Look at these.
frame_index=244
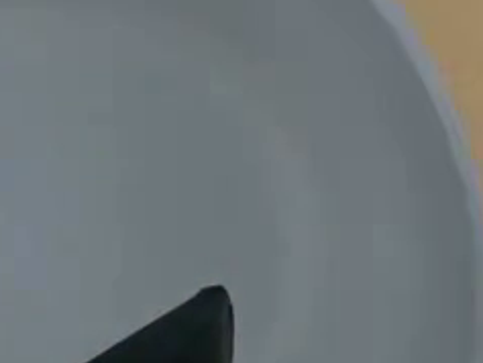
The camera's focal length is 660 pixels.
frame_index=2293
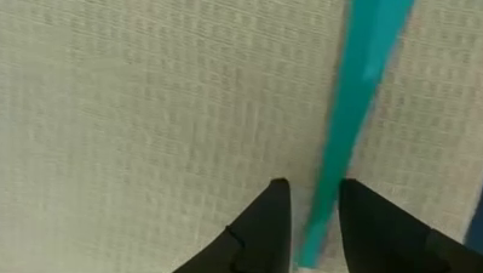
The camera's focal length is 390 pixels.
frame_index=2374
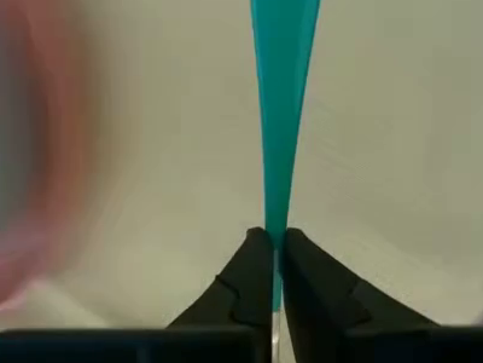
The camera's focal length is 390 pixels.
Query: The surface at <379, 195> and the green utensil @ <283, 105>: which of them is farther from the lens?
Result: The surface at <379, 195>.
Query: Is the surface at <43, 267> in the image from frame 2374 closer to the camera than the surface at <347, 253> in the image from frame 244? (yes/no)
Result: No.
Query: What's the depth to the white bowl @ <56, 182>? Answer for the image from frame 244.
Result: Around 170 millimeters.
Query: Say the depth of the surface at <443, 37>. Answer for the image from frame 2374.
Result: Around 128 millimeters.
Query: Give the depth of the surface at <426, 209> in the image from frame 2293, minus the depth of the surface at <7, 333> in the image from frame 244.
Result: -72 millimeters.
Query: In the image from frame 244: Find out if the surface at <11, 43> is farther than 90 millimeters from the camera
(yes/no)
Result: Yes.
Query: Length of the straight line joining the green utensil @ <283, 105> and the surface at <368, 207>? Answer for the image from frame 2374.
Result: Around 81 millimeters.
